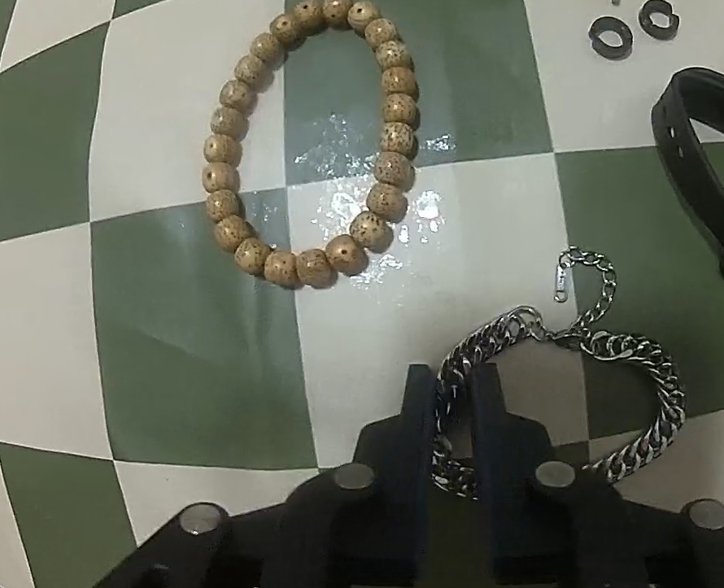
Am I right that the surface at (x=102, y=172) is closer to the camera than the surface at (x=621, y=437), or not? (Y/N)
N.
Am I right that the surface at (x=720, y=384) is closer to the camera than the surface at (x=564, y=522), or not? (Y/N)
N.
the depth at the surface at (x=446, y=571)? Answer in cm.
13.0 cm.
